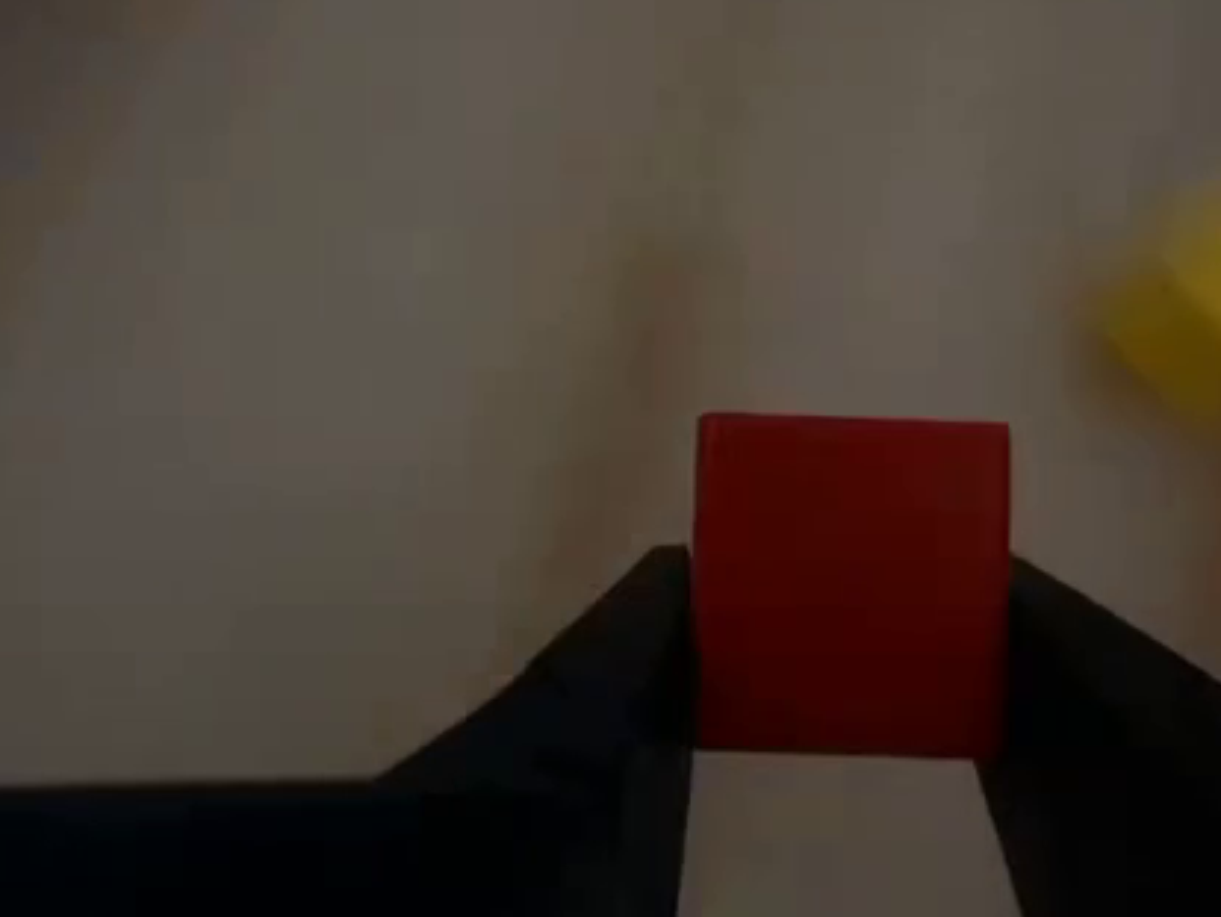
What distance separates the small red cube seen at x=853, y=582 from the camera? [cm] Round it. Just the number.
9
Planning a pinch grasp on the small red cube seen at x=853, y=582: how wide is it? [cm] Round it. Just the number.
3
